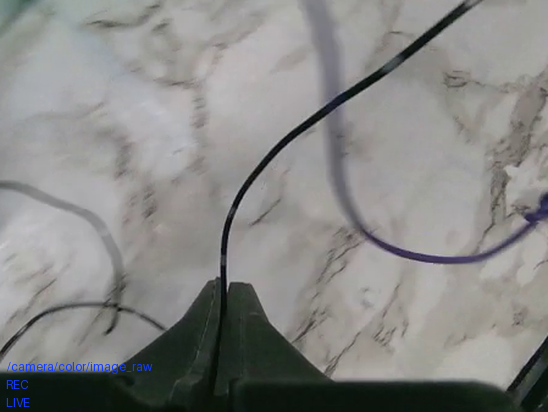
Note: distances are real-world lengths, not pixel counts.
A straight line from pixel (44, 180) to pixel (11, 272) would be four centimetres long.
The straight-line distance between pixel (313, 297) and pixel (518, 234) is eleven centimetres.
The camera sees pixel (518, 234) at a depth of twenty-three centimetres.
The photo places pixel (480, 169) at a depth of twenty-three centimetres.
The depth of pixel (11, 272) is seventeen centimetres.
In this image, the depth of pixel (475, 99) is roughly twenty-three centimetres.
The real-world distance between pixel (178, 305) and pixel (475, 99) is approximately sixteen centimetres.
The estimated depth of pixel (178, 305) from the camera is nineteen centimetres.
